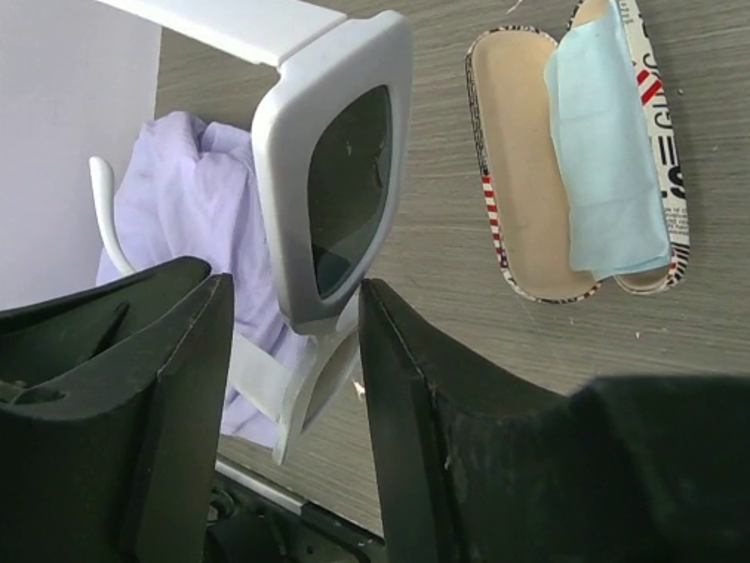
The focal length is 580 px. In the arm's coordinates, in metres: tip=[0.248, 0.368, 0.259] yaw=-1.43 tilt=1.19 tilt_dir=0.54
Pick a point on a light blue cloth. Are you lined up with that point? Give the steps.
Light blue cloth: at (599, 129)
Going straight down, the gripper lands at: (611, 300)
Offset right in the picture ≈ 0.009 m, ignoring height (the point only appears left of the landing spot because of the viewpoint)
Offset up in the picture ≈ 0.091 m
Picture right, in the arm's axes = (cos(yaw), sin(yaw)) = (cos(-1.43), sin(-1.43)) = (0.140, -0.990)
Picture up, in the arm's axes = (-sin(yaw), cos(yaw)) = (0.990, 0.140)
Move = offset right × picture right + offset up × picture up = 0.009 × (0.140, -0.990) + 0.091 × (0.990, 0.140) = (0.091, 0.004) m
New position = tip + move = (0.248, 0.368) + (0.091, 0.004) = (0.339, 0.372) m
Length of the move = √(0.091² + 0.004²) = 0.091 m
Lined up (within 0.02 m)? 0.091 ≥ 0.02, so no
